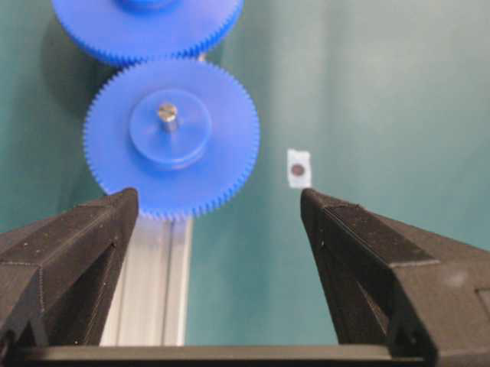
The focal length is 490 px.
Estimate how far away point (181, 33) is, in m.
0.378
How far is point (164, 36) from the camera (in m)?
0.377
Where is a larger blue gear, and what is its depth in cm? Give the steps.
Pixel: (121, 34)
Opposite edges: (67, 33), (227, 33)
Span in pixels = 227 - 67 = 160 px
True span: about 12.5 cm
Distance = focal length * true span / span in pixels = 490 * 12.5 / 160 = 38.3 cm
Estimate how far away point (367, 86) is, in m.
0.425
